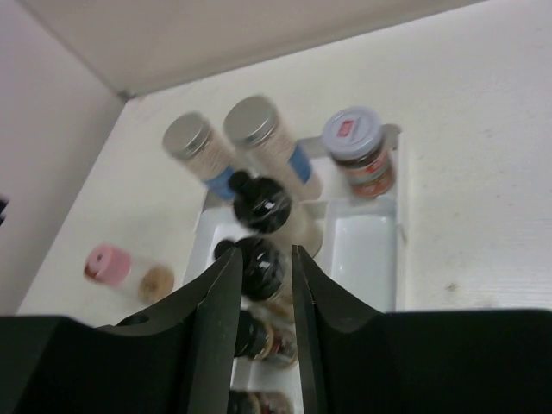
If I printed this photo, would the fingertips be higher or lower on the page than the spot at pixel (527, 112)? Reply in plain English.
In the photo, the fingertips appear lower than the spot at pixel (527, 112).
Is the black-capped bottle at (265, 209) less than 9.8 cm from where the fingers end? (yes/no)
No
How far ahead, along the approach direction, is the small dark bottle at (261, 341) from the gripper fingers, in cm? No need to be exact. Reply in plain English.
Looking down the gripper's axis, the fingertips are behind the small dark bottle at (261, 341) by 2 cm.
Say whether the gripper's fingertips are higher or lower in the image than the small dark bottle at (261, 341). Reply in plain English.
The gripper's fingertips are higher in the image.
